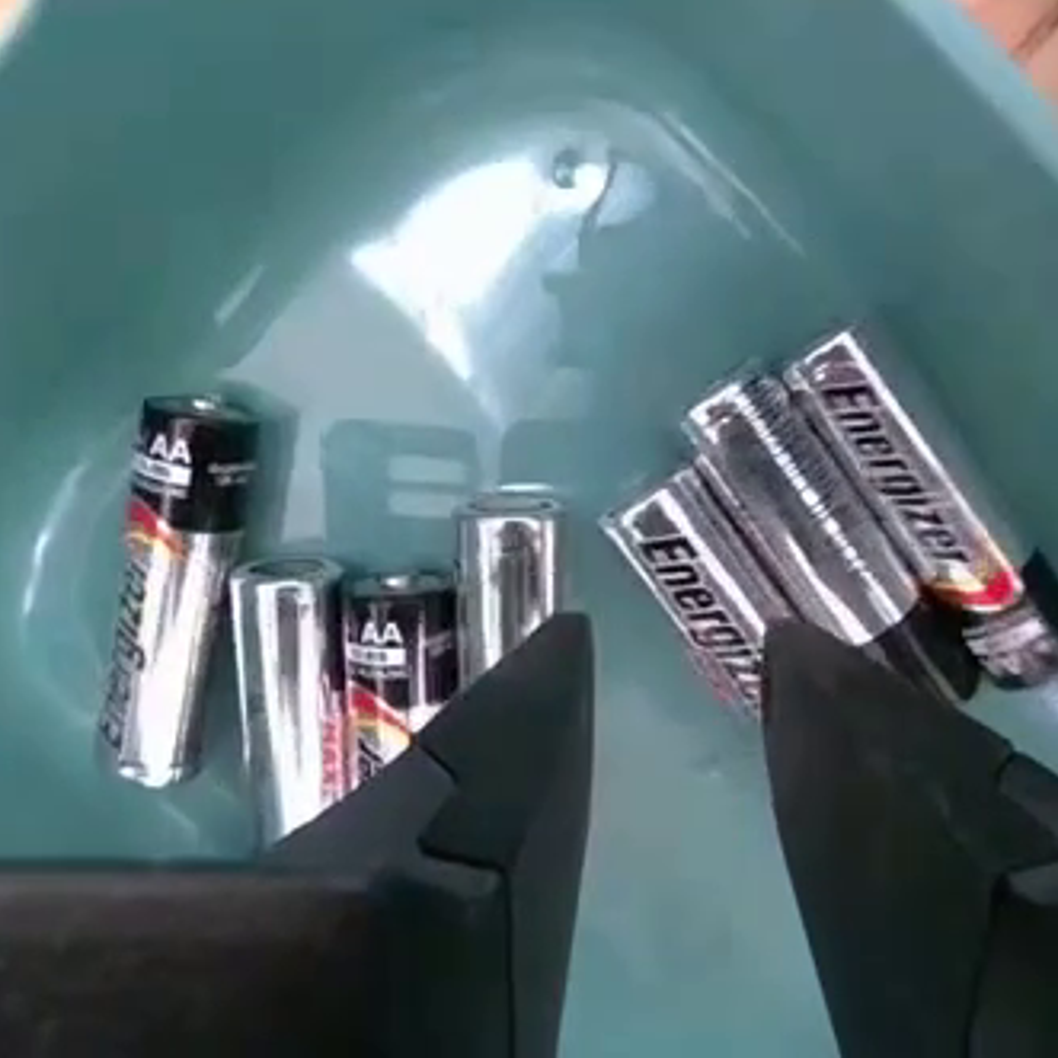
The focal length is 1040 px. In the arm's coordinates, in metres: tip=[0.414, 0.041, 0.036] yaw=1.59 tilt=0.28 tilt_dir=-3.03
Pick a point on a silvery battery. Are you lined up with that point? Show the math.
Silvery battery: at (509, 560)
Going straight down, the gripper lands at: (676, 644)
Gap right in the picture ≈ -0.021 m
Gap up in the picture ≈ 0.009 m
Picture right, in the arm's axes = (cos(yaw), sin(yaw)) = (cos(1.59), sin(1.59)) = (-0.019, 1.000)
Picture up, in the arm's axes = (-sin(yaw), cos(yaw)) = (-1.000, -0.019)
Move = gap right · picture right + gap up · picture up = -0.021 · (-0.019, 1.000) + 0.009 · (-1.000, -0.019) = (-0.009, -0.021) m
New position = tip + move = (0.414, 0.041) + (-0.009, -0.021) = (0.405, 0.020) m
Distance to move = √((-0.009)² + (-0.021)²) = 0.023 m
Lined up (within 0.02 m)? 0.023 ≥ 0.02, so no
